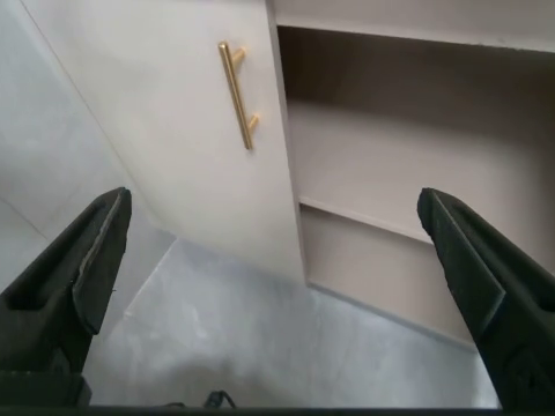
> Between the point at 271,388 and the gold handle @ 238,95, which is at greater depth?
point at 271,388
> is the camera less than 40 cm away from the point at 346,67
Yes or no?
No.
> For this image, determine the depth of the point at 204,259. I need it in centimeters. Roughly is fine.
105
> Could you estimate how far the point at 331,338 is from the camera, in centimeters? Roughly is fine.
90
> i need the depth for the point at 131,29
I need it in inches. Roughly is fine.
18
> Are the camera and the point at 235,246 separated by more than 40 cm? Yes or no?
Yes.
